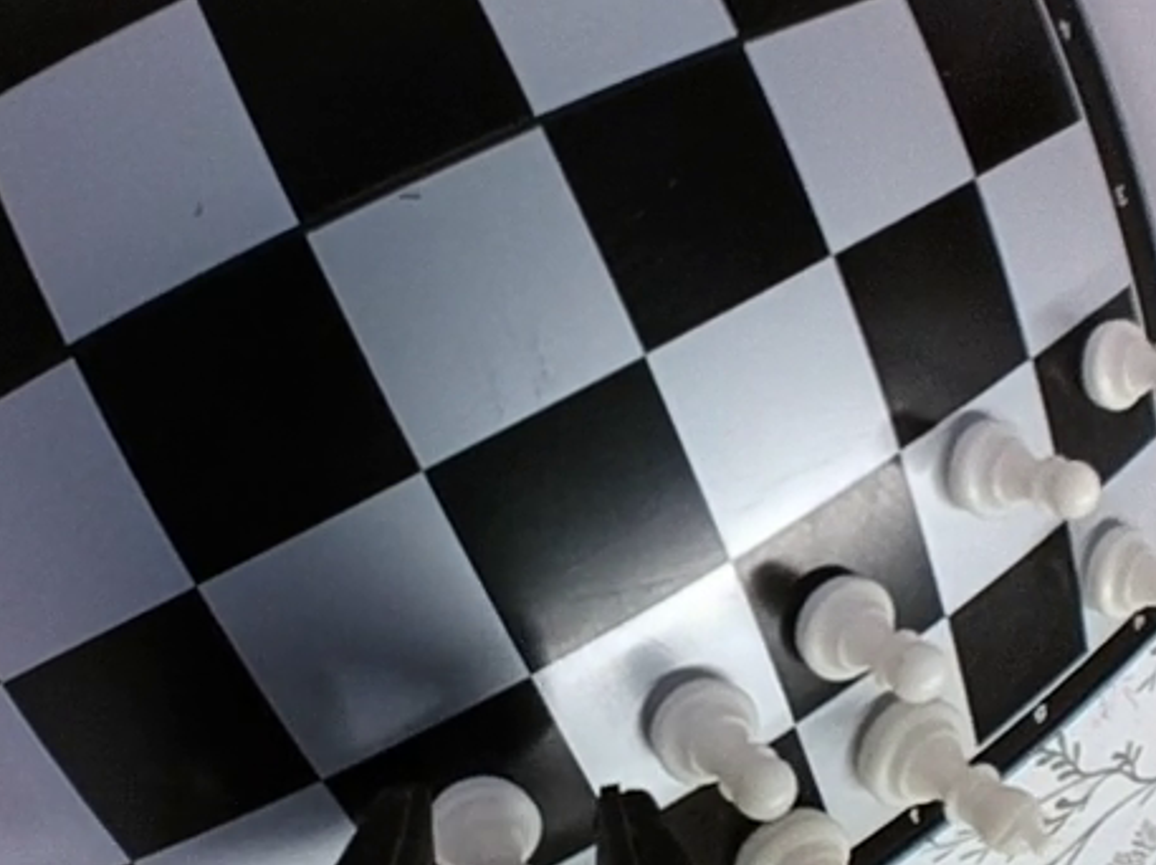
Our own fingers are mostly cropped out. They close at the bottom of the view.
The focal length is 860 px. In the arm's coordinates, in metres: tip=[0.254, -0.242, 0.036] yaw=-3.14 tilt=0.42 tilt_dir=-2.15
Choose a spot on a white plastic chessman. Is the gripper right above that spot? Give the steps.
White plastic chessman: at (793, 861)
Spot straight below the gripper: (489, 758)
Error right in the picture ≈ 0.045 m
Error up in the picture ≈ -0.022 m
Picture right, in the arm's axes = (cos(yaw), sin(yaw)) = (cos(-3.14), sin(-3.14)) = (-1.000, -0.002)
Picture up, in the arm's axes = (-sin(yaw), cos(yaw)) = (0.002, -1.000)
Move = error right × picture right + error up × picture up = 0.045 × (-1.000, -0.002) + (-0.022) × (0.002, -1.000) = (-0.045, 0.022) m
Goal = tip + move = (0.254, -0.242) + (-0.045, 0.022) = (0.209, -0.220) m
Length of the move = √((-0.045)² + 0.022²) = 0.050 m
Lined up (within 0.02 m)? 0.050 ≥ 0.02, so no
